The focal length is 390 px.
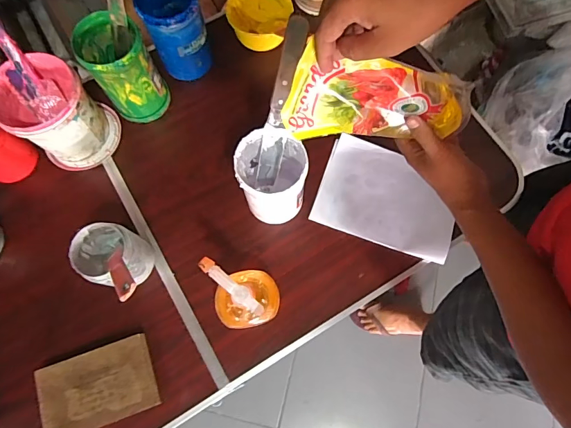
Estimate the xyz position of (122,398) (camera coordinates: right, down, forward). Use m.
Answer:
(-0.224, 0.254, 0.542)

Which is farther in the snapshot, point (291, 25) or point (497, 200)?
point (497, 200)

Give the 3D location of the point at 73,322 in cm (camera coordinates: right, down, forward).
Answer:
(-31.5, 16.1, 58.5)

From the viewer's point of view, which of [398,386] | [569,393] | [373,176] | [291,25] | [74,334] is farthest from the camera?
[398,386]

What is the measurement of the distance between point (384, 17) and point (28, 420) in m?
0.663

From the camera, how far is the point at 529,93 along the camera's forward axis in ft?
3.680

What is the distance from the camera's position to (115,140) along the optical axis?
66.7cm

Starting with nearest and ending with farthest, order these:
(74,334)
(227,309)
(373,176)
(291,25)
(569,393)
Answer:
(569,393)
(291,25)
(227,309)
(74,334)
(373,176)

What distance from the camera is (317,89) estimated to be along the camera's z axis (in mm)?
386

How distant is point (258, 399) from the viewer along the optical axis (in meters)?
1.148

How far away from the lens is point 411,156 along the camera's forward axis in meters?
0.465

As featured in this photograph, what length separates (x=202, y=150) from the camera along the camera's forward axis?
2.215ft

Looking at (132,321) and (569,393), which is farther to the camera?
(132,321)

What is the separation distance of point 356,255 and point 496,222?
0.797 ft

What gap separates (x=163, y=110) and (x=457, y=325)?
0.629m

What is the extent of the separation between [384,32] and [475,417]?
126.7 cm

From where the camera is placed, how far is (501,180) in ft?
2.108

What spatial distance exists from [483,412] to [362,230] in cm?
93.1

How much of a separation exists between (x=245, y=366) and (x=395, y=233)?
0.306 metres

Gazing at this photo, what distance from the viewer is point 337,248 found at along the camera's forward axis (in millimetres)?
621

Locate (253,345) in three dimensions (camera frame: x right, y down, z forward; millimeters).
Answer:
(-47, 196, 581)

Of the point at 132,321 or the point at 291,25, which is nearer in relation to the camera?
the point at 291,25

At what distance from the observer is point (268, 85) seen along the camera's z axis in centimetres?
73.3
